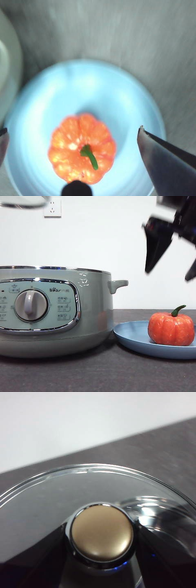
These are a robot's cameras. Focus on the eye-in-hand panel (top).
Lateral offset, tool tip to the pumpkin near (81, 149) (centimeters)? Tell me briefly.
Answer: For the pumpkin near (81, 149): 0.8 centimetres to the right.
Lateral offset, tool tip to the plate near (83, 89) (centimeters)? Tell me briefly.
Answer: For the plate near (83, 89): 1.4 centimetres to the right.
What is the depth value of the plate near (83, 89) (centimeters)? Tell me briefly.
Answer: I'd say 26.5 centimetres.
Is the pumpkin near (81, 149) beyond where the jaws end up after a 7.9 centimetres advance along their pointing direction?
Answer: no
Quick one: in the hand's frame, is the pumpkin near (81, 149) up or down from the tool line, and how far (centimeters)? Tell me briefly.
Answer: Target offset 4.9 centimetres down.
